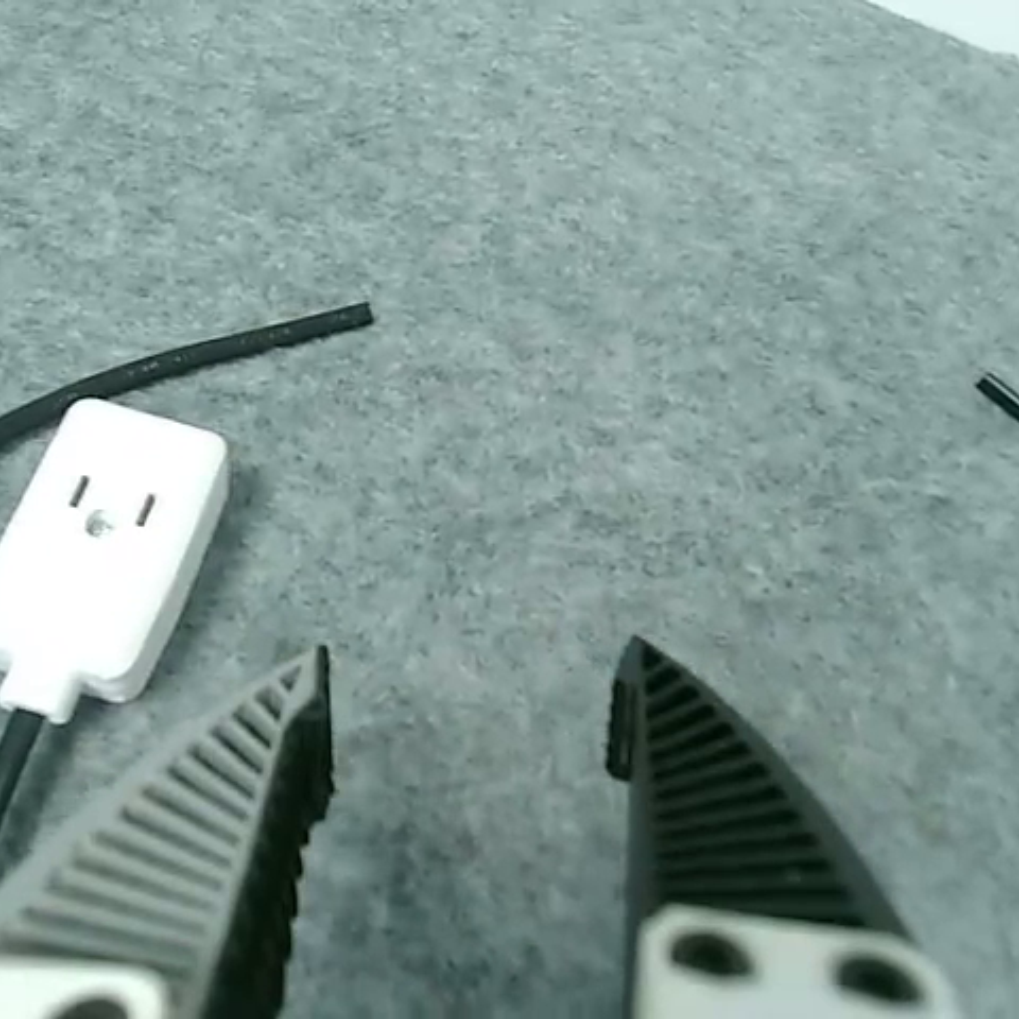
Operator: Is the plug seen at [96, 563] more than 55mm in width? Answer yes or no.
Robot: No
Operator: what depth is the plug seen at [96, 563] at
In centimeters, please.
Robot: Approx. 15.9cm
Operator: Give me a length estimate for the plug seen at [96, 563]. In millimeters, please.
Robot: Approx. 54mm
